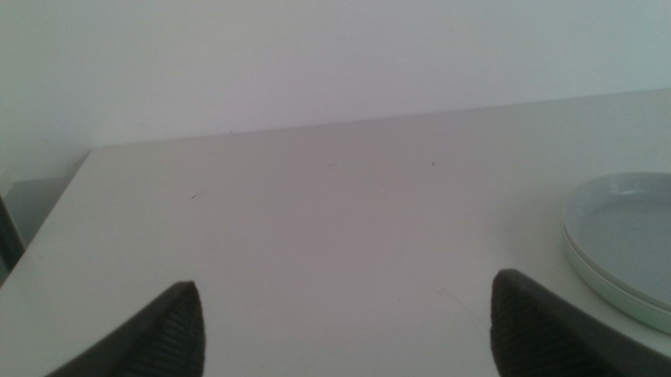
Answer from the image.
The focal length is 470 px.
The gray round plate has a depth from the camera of 404 millimeters.
